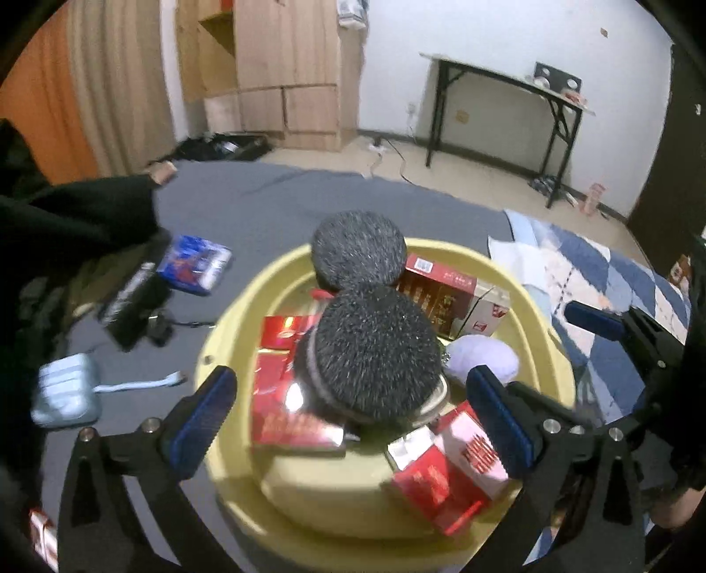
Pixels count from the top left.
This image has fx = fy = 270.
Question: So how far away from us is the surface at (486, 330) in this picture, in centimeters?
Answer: Somewhere near 18.8 cm.

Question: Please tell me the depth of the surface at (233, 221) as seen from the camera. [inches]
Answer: Its depth is about 11.4 in.

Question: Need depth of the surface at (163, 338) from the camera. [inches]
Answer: Depth: 7.8 in.

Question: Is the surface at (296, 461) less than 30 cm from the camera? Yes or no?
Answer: Yes

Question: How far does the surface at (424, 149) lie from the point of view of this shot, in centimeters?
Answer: Roughly 158.9 cm from the viewpoint.

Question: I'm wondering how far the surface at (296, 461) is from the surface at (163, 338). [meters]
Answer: Around 0.156 m, point to point.

